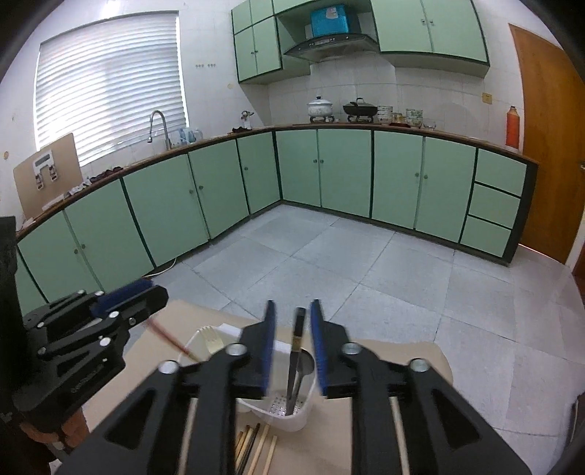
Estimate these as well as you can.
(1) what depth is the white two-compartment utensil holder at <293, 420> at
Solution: around 0.17 m
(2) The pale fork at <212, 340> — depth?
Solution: around 0.25 m
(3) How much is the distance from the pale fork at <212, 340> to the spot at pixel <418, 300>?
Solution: around 1.07 m
